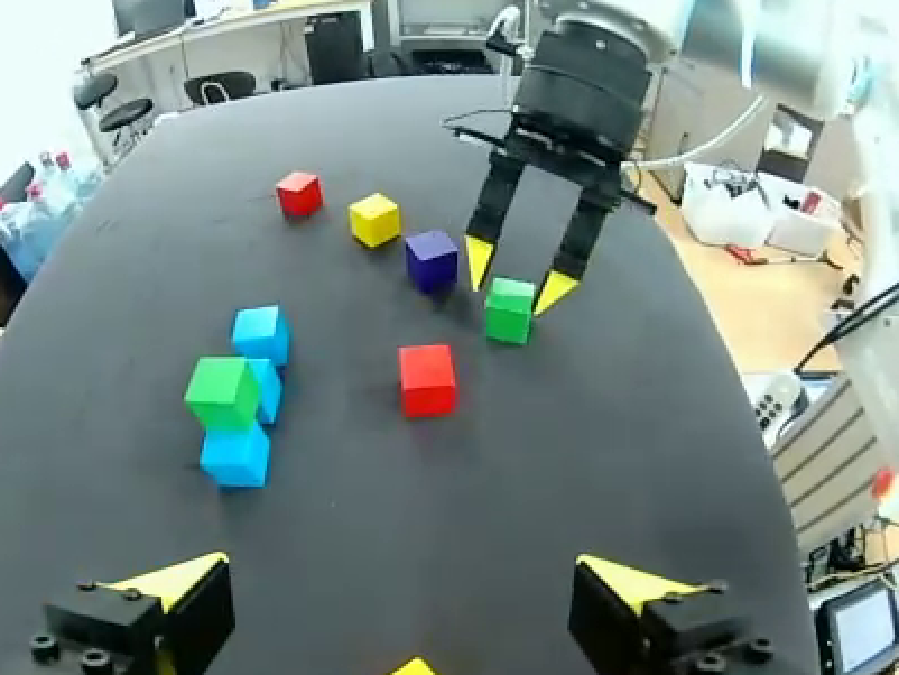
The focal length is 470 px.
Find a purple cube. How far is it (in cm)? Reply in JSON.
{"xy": [436, 261], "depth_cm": 33.0}
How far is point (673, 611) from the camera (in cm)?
6.7
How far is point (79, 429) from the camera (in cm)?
29.9
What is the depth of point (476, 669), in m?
0.20
